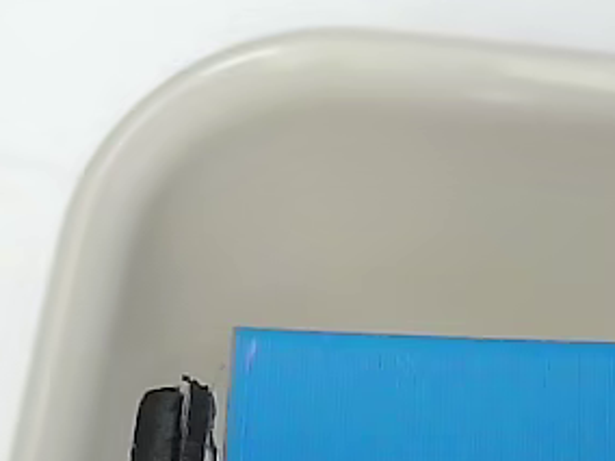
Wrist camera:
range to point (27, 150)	370 mm
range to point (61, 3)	392 mm
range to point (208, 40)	386 mm
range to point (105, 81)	380 mm
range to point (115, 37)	386 mm
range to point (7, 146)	371 mm
